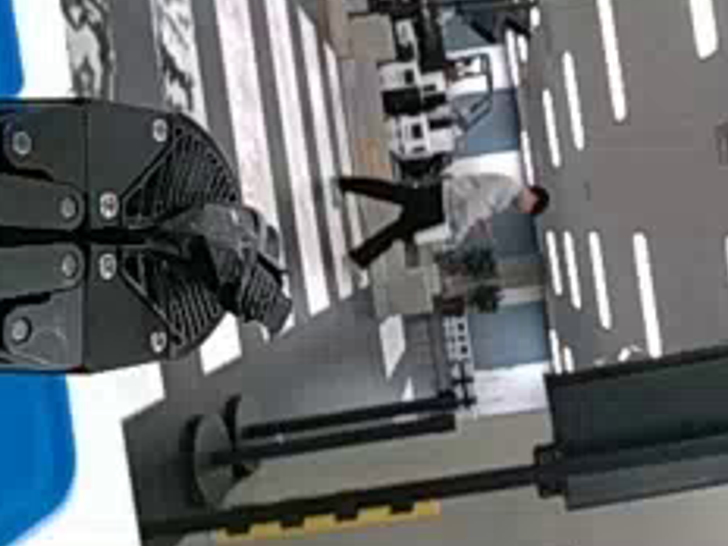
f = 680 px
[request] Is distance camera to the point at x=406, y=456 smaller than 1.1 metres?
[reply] No.
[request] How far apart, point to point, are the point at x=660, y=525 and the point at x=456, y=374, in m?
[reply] The estimated distance from the point at x=456, y=374 to the point at x=660, y=525 is 7.60 metres.
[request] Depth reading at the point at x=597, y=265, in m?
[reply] The point at x=597, y=265 has a depth from the camera of 7.24 metres.
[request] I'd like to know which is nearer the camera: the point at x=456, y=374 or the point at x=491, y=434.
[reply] Between the point at x=456, y=374 and the point at x=491, y=434, the one more in the foreground is the point at x=491, y=434.
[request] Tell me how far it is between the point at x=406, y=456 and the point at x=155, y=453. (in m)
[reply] Between the point at x=406, y=456 and the point at x=155, y=453, the distance is 0.85 metres.
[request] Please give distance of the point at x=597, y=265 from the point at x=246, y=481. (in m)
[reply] The estimated distance from the point at x=246, y=481 to the point at x=597, y=265 is 5.64 metres.
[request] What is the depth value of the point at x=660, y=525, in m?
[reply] The point at x=660, y=525 appears at a camera distance of 2.12 metres.
